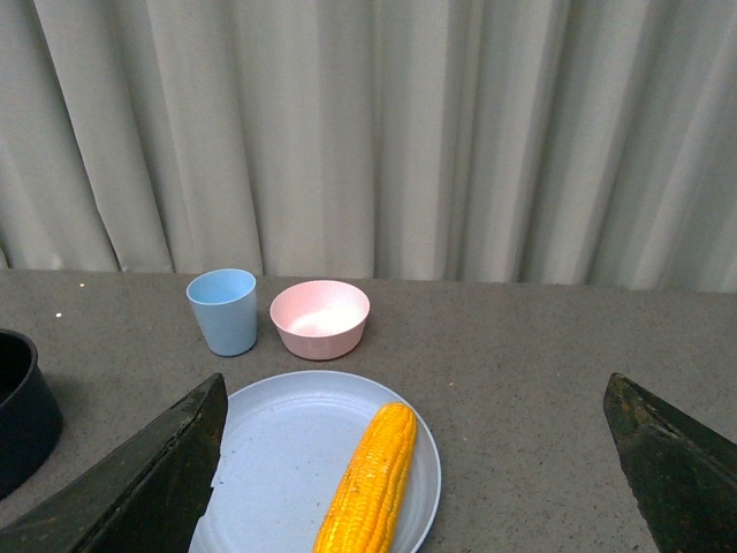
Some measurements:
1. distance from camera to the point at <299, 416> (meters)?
0.460 m
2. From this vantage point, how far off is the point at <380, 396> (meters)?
0.459 m
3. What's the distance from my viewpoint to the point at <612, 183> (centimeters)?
63.8 cm
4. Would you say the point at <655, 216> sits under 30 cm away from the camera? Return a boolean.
false
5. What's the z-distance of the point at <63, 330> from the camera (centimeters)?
59.7 cm
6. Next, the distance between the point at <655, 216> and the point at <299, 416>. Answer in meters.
0.549 m
